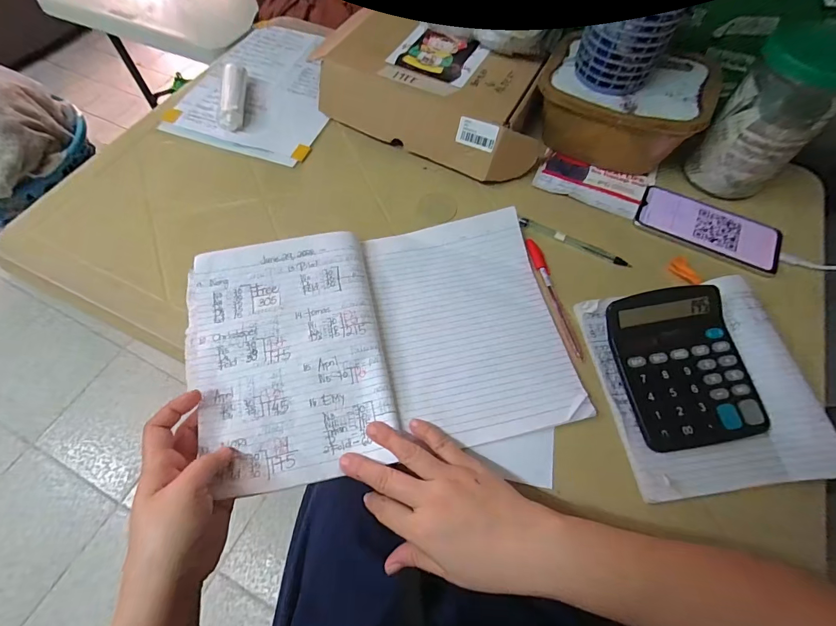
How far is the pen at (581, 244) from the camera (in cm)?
47.0
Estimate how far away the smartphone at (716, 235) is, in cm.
47.6
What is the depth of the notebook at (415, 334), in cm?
39.8
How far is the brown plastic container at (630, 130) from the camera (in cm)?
50.5
